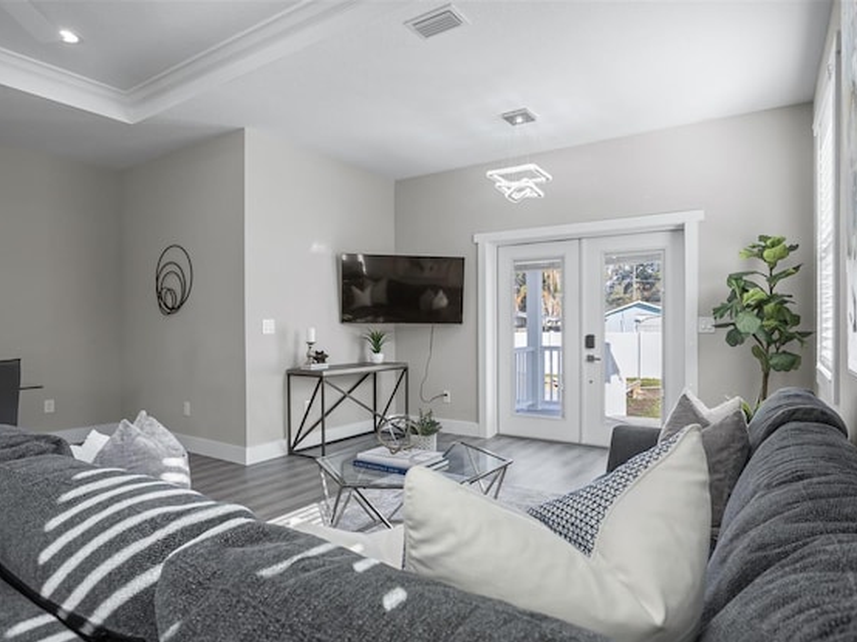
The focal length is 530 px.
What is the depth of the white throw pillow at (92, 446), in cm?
160.4
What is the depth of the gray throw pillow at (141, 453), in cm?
151.1
